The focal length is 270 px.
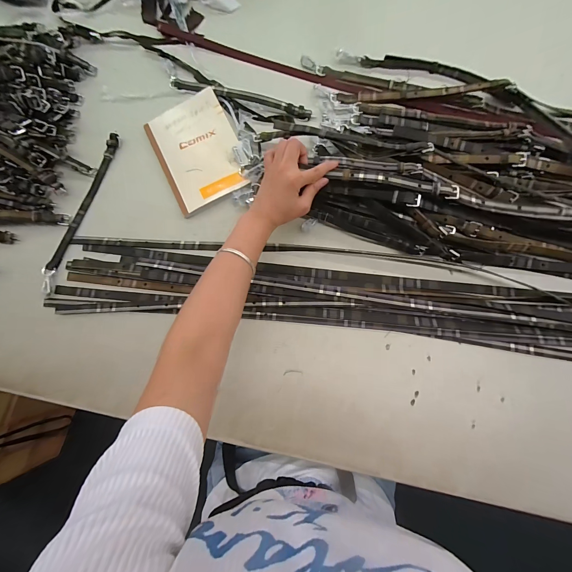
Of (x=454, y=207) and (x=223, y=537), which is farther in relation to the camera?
(x=454, y=207)

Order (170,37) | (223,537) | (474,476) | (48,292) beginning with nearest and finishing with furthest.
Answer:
(223,537)
(474,476)
(48,292)
(170,37)

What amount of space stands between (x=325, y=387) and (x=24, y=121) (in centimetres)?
69.8

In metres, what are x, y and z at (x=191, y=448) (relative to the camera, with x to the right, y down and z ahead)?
(-0.073, 0.125, 0.206)

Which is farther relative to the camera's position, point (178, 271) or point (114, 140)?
point (114, 140)

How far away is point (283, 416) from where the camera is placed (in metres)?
0.42

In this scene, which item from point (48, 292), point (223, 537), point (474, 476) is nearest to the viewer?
point (223, 537)

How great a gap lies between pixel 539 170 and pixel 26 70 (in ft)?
3.00

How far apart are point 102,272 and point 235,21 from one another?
1.844 ft

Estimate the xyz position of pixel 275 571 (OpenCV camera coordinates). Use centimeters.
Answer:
(-0.6, 18.0, 16.8)

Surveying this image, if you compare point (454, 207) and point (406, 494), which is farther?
point (406, 494)

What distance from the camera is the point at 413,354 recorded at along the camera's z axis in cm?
42.3

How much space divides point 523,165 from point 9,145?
0.86 m

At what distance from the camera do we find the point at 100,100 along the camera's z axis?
53.2 cm

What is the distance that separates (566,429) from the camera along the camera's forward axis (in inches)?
15.38

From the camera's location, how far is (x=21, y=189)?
48.5 cm

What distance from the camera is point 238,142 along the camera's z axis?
0.49m

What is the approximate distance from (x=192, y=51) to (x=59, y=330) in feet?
1.92

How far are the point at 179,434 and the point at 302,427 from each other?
25.1cm

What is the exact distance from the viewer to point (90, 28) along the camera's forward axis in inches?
21.61

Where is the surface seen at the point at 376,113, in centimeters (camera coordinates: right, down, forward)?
(16.3, -31.0, 48.1)

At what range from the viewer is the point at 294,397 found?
0.42 meters

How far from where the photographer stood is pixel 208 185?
48.6 cm
